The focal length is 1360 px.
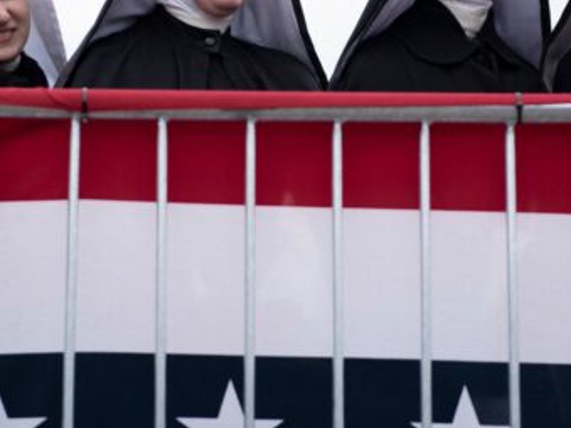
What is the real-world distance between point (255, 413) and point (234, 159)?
0.58 meters

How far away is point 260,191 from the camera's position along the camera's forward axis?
3.12 meters

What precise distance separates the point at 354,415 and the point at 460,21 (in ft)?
6.94

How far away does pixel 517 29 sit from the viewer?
4.91 m

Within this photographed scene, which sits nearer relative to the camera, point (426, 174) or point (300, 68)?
point (426, 174)

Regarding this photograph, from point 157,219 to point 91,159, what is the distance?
21cm

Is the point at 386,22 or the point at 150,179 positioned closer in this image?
the point at 150,179

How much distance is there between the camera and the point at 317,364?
3.08 m

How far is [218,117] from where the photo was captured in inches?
122

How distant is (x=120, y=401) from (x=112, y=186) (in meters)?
0.49

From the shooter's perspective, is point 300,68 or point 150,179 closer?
point 150,179

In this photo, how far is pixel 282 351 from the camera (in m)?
3.08

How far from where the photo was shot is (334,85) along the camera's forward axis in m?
4.60

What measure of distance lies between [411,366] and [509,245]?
0.35m

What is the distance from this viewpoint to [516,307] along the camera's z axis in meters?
3.05

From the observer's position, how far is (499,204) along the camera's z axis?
123 inches

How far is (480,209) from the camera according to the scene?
10.2 feet

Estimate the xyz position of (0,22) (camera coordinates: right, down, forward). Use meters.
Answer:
(-1.02, -0.69, 4.96)

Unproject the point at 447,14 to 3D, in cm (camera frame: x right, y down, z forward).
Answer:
(57, -70, 475)

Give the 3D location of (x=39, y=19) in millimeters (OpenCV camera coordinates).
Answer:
(-940, -744, 5268)

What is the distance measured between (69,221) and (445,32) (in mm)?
2043
